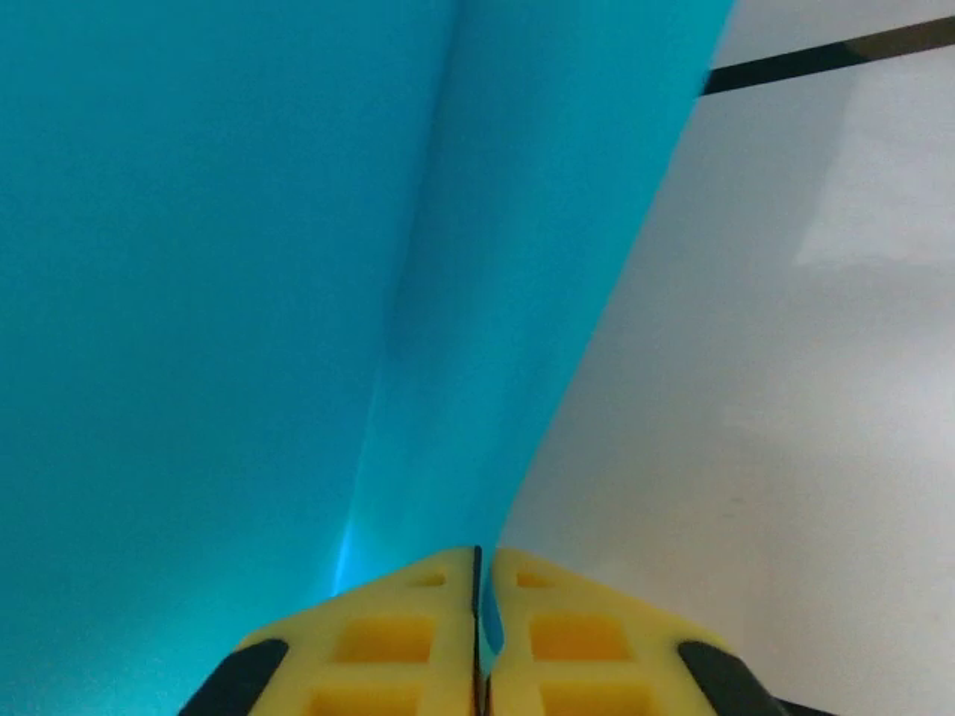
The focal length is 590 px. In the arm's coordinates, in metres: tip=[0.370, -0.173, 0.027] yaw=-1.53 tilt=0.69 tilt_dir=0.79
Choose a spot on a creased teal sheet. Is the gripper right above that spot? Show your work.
Creased teal sheet: at (317, 239)
Going straight down, the gripper lands at: (539, 542)
Error right in the image ≈ -0.041 m
Error up in the image ≈ 0.060 m
Image right, in the arm's axes = (cos(yaw), sin(yaw)) = (cos(-1.53), sin(-1.53)) = (0.041, -0.999)
Image up, in the arm's axes = (-sin(yaw), cos(yaw)) = (0.999, 0.041)
Move = error right · image right + error up · image up = -0.041 · (0.041, -0.999) + 0.060 · (0.999, 0.041) = (0.058, 0.043) m
New position = tip + move = (0.370, -0.173) + (0.058, 0.043) = (0.428, -0.130) m
Distance to move = √(0.058² + 0.043²) = 0.072 m
Lined up (within 0.02 m)? 0.072 ≥ 0.02, so no
